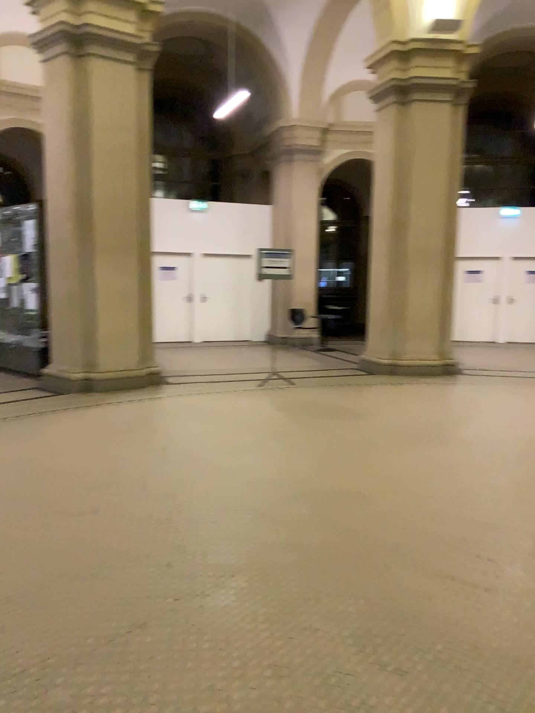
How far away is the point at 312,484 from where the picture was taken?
4012 millimetres

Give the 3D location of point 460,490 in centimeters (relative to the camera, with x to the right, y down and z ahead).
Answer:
(130, 95, 396)

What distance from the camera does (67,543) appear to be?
3059 mm

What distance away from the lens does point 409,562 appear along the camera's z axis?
115 inches

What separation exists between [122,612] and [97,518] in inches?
40.7

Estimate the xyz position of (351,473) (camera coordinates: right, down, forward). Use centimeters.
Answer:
(61, 90, 425)

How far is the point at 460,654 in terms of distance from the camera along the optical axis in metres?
2.22

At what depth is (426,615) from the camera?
2.46 m

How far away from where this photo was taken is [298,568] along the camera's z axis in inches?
111

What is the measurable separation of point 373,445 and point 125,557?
2.57 meters

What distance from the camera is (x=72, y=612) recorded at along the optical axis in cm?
242

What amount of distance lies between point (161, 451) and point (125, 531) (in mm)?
1508

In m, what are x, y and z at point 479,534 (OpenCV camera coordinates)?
(1.18, 1.03, 3.28)

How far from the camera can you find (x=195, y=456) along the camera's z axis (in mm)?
4590

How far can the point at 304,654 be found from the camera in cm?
219

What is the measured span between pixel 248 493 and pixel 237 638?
157 cm
